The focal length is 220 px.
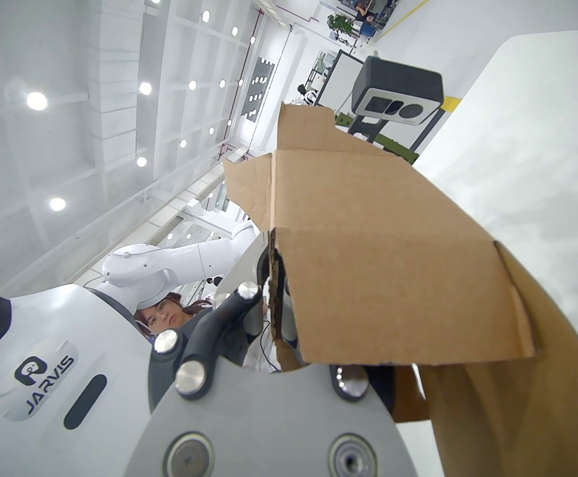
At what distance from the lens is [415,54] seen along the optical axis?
208.9cm

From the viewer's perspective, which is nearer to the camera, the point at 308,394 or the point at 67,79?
the point at 308,394

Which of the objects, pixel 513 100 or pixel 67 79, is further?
pixel 67 79

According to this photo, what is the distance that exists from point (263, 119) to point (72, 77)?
12.927 ft

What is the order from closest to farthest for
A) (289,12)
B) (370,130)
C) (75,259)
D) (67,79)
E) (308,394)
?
(308,394) → (370,130) → (67,79) → (75,259) → (289,12)

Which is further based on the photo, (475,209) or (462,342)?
(475,209)

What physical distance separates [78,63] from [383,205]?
5039 millimetres

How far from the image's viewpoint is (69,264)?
3758 millimetres

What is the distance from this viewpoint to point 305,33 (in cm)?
494.4

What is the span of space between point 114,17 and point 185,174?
3378mm

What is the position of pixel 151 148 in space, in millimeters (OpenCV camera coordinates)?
(-2925, -1629, 4510)

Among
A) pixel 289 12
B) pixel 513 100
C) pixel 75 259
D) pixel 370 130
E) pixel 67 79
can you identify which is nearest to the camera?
pixel 370 130

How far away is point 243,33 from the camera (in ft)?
17.023

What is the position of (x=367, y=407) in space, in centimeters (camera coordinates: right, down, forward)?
(1.9, 4.3, 4.8)

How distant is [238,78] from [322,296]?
7146 mm

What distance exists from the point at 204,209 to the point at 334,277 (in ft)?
19.712

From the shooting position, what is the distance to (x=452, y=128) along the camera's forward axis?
15.65 inches

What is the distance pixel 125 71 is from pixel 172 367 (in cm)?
524.8

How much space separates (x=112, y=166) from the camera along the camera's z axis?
4056 millimetres

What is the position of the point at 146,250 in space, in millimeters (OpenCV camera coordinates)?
(-316, 59, 470)

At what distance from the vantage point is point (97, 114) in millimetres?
3503

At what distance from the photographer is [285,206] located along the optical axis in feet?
0.270

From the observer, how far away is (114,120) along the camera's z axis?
3.759 m
